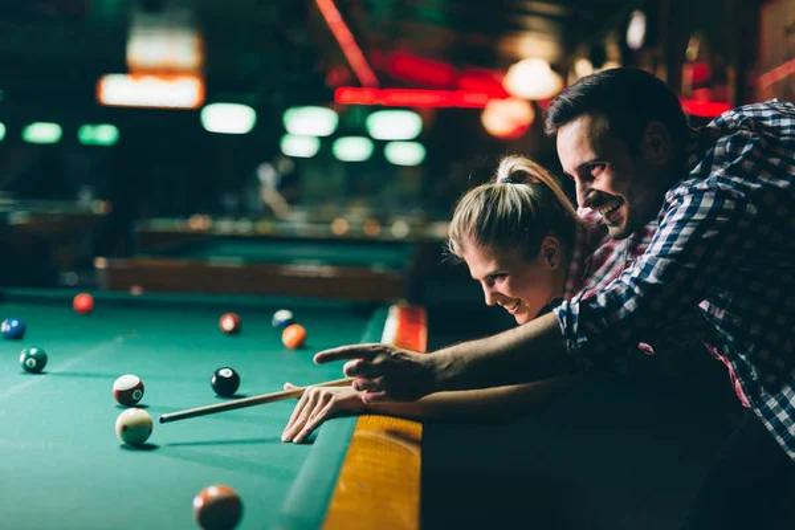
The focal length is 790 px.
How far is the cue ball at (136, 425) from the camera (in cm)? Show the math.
Endpoints: (134, 407), (134, 447)
Real size: about 7.5 cm
Apparent size = 447 - 407 = 40 px
Distance = focal length * real size / apparent size = 790 * 7.5 / 40 = 148.1 cm
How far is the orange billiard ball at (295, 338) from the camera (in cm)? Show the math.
Endpoints: (294, 323), (294, 349)
Real size: about 8.9 cm
Apparent size = 349 - 323 = 26 px
Distance = focal length * real size / apparent size = 790 * 8.9 / 26 = 270.4 cm
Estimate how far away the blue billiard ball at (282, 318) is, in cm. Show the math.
Endpoints: (271, 318), (294, 318)
Real size: about 8.8 cm
Apparent size = 294 - 271 = 23 px
Distance = focal length * real size / apparent size = 790 * 8.8 / 23 = 302.3 cm
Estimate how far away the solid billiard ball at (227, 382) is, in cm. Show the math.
Endpoints: (225, 366), (225, 398)
Real size: about 7.6 cm
Apparent size = 398 - 366 = 32 px
Distance = focal length * real size / apparent size = 790 * 7.6 / 32 = 187.6 cm
